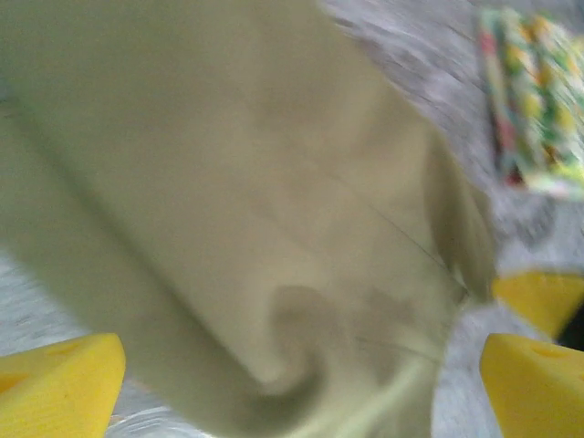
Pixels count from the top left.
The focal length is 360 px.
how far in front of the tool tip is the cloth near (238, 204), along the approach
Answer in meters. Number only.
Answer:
0.144
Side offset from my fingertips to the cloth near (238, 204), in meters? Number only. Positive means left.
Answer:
+0.040
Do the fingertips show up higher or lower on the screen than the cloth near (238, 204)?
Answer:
lower
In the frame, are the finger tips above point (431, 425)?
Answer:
yes
